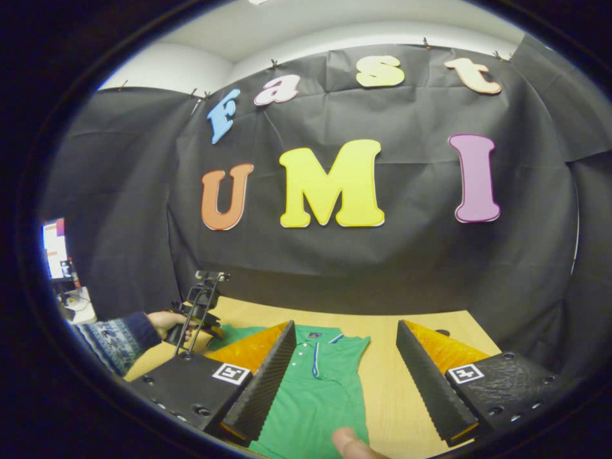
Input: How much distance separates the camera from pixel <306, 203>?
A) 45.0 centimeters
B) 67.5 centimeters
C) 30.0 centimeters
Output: B)
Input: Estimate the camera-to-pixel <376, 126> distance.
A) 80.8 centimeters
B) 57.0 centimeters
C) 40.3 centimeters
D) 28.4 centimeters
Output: B)
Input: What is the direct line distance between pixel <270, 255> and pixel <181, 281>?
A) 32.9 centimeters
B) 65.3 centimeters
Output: B)
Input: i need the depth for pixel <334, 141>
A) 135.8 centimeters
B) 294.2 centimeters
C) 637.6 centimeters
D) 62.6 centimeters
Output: D)
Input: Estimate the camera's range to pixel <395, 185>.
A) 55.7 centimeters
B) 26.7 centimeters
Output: A)
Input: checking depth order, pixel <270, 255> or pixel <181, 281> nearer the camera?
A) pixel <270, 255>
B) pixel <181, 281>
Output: A)
